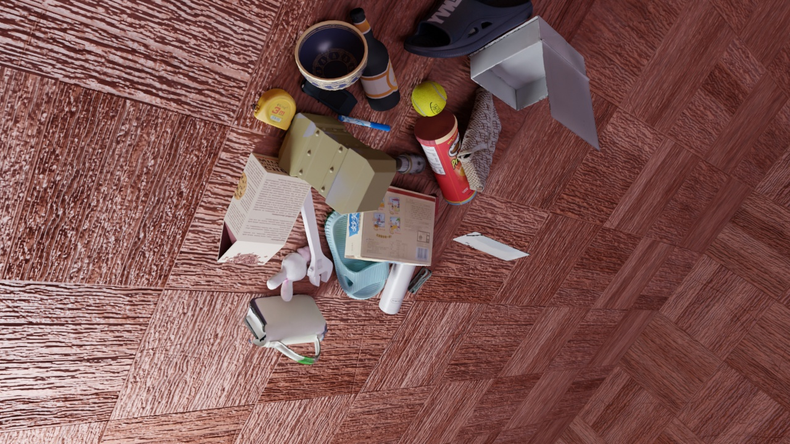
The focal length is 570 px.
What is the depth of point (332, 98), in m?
0.95
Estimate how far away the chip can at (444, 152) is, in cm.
118.6
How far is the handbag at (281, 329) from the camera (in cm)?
115.5
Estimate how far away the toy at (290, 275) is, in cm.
114.8
